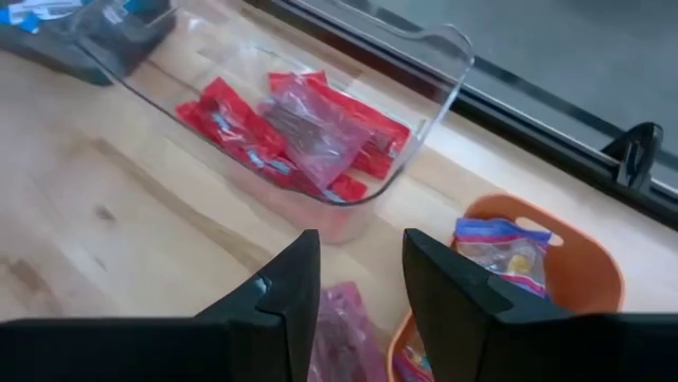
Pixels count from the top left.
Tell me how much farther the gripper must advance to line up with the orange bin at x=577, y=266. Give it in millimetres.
around 107 mm
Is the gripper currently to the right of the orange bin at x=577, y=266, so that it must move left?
nope
